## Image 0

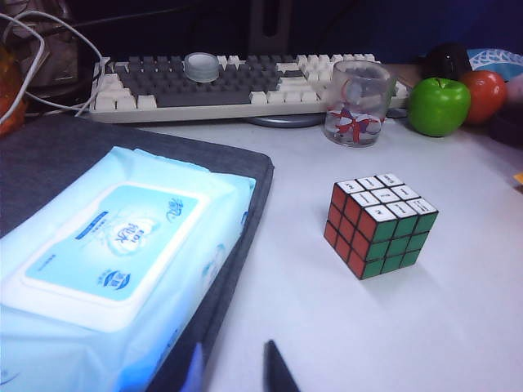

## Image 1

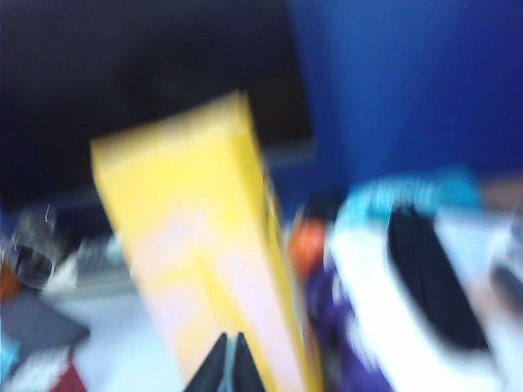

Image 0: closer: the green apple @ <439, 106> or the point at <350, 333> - The point at <350, 333>.
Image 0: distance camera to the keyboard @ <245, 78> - 0.530m.
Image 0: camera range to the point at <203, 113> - 0.483m.
